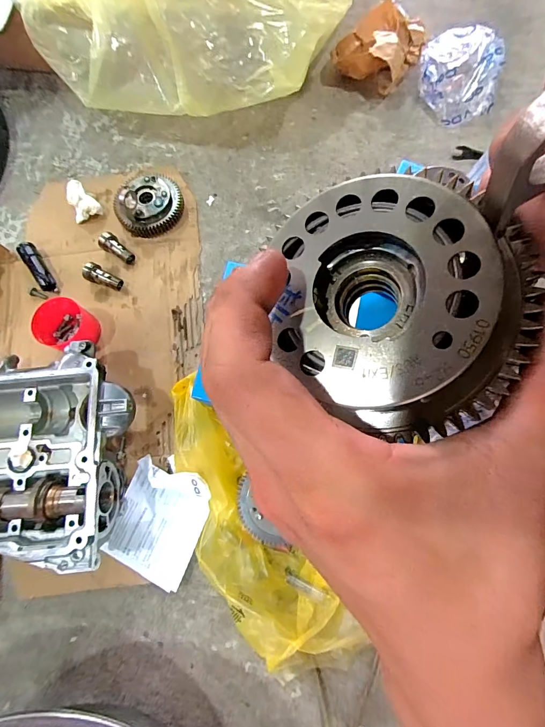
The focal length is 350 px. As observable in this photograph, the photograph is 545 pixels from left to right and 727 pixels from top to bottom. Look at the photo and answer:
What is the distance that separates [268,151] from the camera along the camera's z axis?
21.93 inches

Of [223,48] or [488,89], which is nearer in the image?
[223,48]

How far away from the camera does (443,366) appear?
0.309 ft

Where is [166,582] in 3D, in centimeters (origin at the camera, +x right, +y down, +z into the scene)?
(-11.7, 24.1, 38.2)

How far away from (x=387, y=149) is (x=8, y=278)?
60.8 cm

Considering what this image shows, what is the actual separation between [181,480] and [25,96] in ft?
2.369

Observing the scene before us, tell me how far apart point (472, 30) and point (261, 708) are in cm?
95.4

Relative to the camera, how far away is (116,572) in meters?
0.396

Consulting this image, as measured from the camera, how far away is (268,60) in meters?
0.424

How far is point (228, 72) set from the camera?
0.430 meters

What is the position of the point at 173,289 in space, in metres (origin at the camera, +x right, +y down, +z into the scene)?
(-0.140, -0.105, 0.491)

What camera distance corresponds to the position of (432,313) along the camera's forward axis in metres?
0.097

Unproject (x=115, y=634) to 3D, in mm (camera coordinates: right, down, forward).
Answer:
(-176, 302, 387)

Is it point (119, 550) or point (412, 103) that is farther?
point (412, 103)

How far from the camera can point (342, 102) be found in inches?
22.87

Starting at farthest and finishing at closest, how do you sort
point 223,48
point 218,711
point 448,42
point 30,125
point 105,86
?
point 30,125 → point 448,42 → point 105,86 → point 223,48 → point 218,711

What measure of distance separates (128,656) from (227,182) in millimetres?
632

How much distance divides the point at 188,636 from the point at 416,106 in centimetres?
82.3

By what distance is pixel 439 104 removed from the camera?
54.9cm

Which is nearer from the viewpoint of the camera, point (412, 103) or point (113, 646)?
point (113, 646)

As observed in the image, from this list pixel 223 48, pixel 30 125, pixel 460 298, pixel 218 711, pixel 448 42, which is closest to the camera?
pixel 460 298

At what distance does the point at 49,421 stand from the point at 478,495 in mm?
452

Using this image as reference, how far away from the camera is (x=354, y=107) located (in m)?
0.576
